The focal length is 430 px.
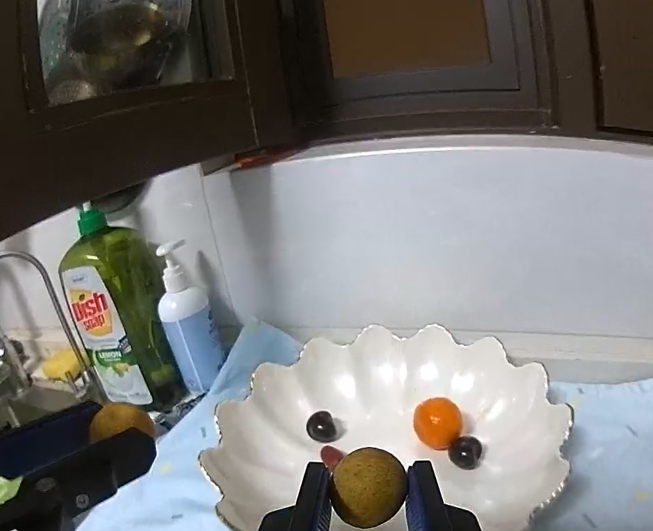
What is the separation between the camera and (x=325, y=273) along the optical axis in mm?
460

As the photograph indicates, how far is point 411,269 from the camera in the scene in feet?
1.40

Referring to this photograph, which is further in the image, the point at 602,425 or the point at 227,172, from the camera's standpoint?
the point at 227,172

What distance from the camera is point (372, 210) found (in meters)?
0.42

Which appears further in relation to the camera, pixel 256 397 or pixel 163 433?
pixel 163 433

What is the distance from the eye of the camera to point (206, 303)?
0.48 meters

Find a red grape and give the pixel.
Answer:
(331, 454)

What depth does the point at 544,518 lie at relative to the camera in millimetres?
249

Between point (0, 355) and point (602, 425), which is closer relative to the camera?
point (602, 425)

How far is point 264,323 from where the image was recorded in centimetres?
49.6

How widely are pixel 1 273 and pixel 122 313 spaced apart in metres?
0.51

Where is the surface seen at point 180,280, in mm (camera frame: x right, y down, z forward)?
(-163, 12, 465)

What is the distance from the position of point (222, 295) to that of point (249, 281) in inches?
1.83

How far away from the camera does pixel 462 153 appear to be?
0.37m

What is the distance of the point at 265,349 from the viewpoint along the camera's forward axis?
48.8cm

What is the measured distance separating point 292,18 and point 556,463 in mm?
573

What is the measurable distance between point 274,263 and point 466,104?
11.69 inches

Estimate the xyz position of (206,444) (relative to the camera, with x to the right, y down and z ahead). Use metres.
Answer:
(-0.128, 0.180, 0.408)
